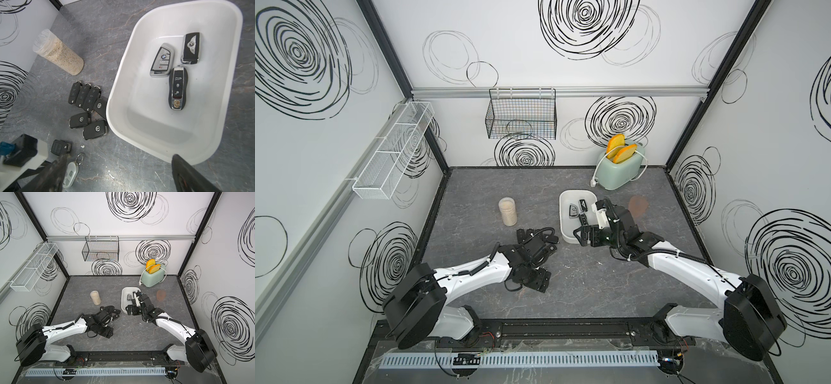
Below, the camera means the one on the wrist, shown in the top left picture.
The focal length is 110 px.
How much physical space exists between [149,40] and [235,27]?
151mm

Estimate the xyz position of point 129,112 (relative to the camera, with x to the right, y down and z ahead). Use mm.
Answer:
(5, 35, 246)

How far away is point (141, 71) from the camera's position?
0.263 metres

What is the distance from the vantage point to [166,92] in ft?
0.741

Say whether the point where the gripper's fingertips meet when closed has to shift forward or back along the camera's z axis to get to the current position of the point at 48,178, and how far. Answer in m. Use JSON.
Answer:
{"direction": "back", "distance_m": 0.030}

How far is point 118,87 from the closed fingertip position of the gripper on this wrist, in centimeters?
13.3

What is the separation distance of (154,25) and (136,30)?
0.051m

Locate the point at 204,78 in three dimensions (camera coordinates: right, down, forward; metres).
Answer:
(0.141, -0.031, 0.210)

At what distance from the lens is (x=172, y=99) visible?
206mm

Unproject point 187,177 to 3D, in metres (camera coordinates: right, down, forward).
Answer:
(0.041, 0.052, 0.077)

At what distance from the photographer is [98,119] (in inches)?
10.73

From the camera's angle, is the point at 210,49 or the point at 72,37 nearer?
the point at 210,49

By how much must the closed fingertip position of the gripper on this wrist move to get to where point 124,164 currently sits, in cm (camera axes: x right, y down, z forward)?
(0.0, 8.0, 12.3)

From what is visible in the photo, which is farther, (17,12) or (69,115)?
(17,12)

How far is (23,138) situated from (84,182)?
16.0 centimetres

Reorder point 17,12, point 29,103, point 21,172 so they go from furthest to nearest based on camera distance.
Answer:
point 17,12
point 29,103
point 21,172

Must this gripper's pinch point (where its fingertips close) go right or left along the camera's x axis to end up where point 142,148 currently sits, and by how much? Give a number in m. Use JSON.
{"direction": "right", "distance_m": 0.027}

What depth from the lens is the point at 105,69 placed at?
1.020 feet

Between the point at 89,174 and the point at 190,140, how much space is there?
0.220 metres

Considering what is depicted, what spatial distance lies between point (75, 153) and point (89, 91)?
156 millimetres

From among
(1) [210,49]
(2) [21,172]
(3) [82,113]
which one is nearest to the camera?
(2) [21,172]

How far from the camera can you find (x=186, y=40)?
22.6 centimetres

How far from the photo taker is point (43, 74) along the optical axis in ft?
1.415

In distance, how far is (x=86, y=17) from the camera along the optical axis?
0.433m

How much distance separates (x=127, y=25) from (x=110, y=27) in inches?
2.58

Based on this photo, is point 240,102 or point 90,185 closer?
point 240,102

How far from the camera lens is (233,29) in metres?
0.161
